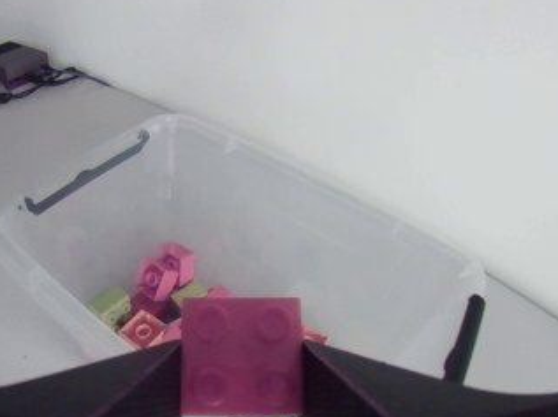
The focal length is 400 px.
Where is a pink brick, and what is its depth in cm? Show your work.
Pixel: (242, 356)
Opposite edges: (242, 298), (242, 416)
Apparent span = 416 − 298 = 118 px
Real span ≈ 3.0 cm
Depth = focal length × real span / apparent span = 400 × 3.0 / 118 = 10.2 cm
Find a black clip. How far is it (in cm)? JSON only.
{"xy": [460, 338], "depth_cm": 18.7}
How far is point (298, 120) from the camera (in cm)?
56.0
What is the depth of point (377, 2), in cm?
39.2
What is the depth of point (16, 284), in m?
0.395
